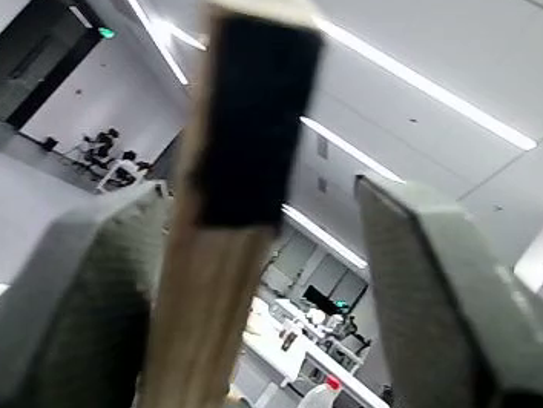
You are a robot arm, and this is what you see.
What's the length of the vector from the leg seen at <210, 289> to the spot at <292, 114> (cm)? 2.8
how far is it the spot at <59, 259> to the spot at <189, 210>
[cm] 2.1
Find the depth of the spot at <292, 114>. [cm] 6.3
